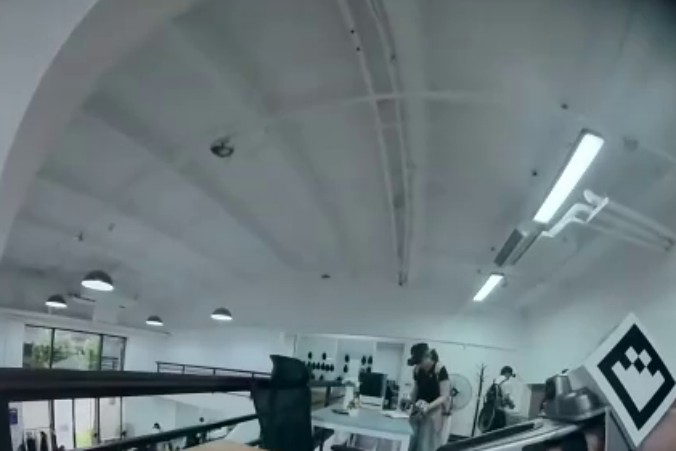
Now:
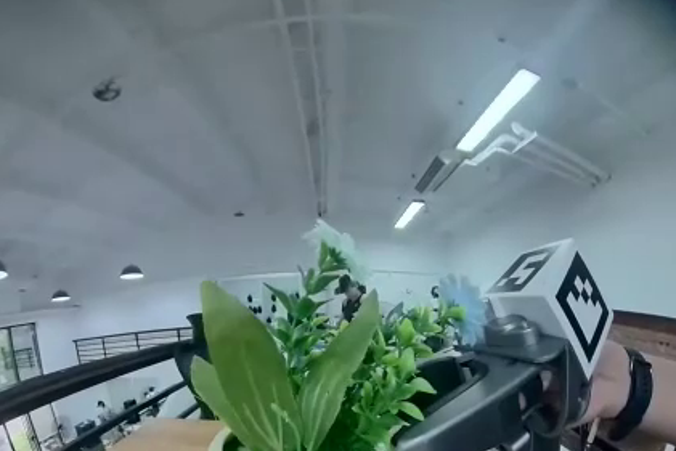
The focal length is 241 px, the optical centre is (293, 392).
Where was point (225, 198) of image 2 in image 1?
[315, 260]
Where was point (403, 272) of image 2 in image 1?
[479, 345]
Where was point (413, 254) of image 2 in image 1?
[490, 328]
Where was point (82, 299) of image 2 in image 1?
[173, 328]
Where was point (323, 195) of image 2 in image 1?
[405, 264]
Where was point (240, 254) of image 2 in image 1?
[321, 313]
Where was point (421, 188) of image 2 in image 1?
[500, 261]
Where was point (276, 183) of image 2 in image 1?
[363, 251]
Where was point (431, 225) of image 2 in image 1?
[509, 299]
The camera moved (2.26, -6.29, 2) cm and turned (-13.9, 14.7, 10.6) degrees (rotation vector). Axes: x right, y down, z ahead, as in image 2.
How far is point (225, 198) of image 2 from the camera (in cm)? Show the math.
Same point in image 1: (315, 260)
Lens distortion: too large to triangulate
Depth by eye ≈ 394.3 cm
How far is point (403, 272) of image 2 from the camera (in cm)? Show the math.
Same point in image 1: (479, 345)
Lens distortion: too large to triangulate
Depth by eye ≈ 489.7 cm
